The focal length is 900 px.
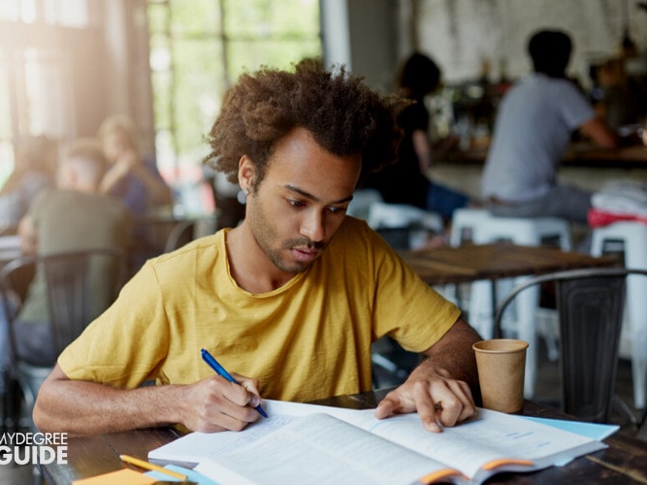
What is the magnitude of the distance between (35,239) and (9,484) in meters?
1.44

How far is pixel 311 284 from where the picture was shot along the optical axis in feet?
5.52

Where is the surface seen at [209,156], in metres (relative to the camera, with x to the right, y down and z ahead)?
(-0.23, -0.17, 1.76)

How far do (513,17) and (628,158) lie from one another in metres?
2.58

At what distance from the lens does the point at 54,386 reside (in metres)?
1.54

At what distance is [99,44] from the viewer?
747 cm

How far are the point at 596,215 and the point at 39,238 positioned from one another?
2.44 metres

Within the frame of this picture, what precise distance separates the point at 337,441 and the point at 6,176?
19.6 ft

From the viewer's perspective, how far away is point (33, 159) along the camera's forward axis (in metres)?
5.32

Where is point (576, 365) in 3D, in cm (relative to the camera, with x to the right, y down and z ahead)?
(64, 31, 226)

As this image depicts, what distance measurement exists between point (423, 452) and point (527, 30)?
215 inches

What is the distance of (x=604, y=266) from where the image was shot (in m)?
3.07

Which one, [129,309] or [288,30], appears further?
[288,30]

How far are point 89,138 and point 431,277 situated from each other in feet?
16.8

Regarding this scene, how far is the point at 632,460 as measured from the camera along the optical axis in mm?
1206

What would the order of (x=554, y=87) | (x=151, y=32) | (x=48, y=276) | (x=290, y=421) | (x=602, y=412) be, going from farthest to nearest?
1. (x=151, y=32)
2. (x=554, y=87)
3. (x=48, y=276)
4. (x=602, y=412)
5. (x=290, y=421)

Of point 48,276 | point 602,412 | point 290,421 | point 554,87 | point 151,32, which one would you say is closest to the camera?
point 290,421

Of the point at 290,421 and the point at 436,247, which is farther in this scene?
the point at 436,247

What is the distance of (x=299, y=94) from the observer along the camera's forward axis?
1.58 meters

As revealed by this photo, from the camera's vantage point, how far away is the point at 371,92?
65.3 inches

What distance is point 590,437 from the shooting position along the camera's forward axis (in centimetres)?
127

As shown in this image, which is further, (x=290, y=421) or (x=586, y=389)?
(x=586, y=389)

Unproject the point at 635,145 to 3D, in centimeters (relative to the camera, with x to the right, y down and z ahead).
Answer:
(147, -46, 426)
